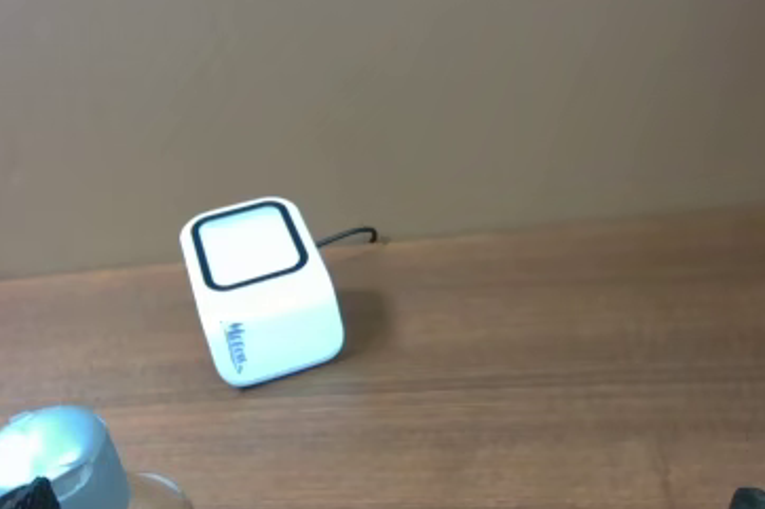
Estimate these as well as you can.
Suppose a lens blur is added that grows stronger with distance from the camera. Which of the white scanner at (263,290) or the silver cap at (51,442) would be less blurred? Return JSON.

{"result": "the silver cap"}

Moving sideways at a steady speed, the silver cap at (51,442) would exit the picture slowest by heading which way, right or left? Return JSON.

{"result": "right"}

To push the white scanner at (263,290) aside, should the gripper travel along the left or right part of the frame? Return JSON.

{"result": "left"}

